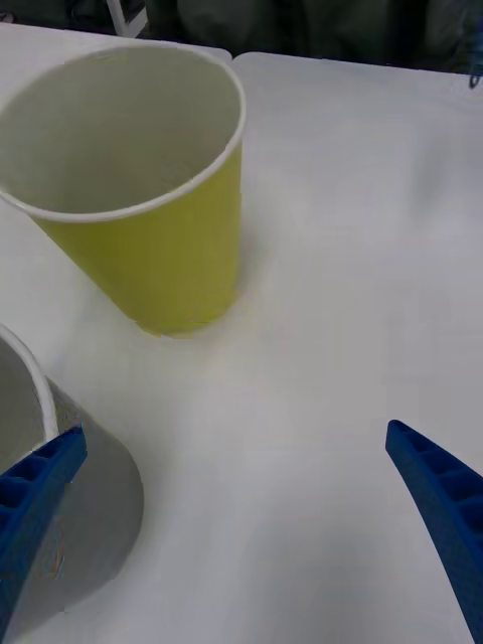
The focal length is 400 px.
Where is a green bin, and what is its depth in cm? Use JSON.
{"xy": [161, 252], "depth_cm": 31.2}
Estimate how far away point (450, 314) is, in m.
0.447
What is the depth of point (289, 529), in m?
0.362
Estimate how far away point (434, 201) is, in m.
0.522
